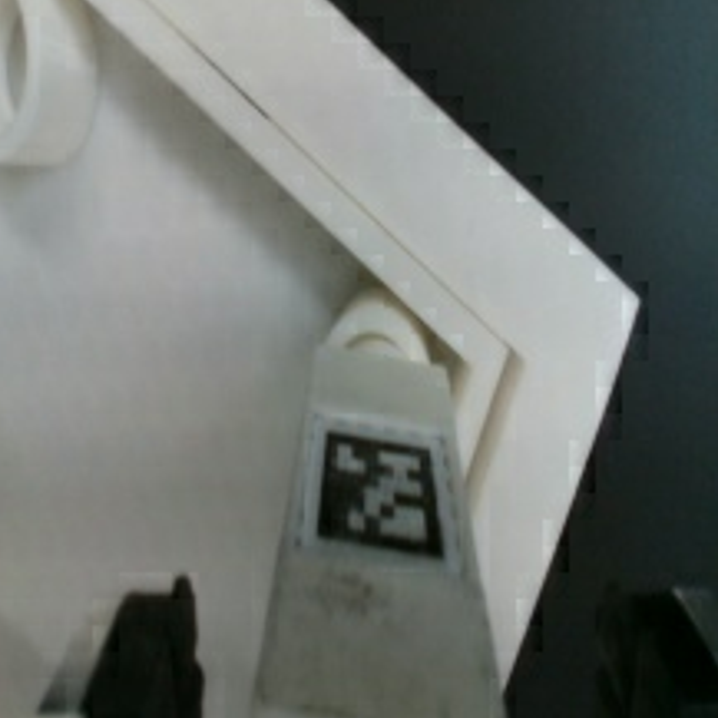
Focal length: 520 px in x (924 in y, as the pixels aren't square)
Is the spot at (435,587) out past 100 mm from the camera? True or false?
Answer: False
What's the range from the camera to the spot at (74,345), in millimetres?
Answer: 164 mm
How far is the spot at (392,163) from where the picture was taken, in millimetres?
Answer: 126 mm
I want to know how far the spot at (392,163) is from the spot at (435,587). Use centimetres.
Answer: 6.9 cm
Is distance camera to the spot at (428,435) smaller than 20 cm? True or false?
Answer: True
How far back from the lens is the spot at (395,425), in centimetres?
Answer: 10.0 cm
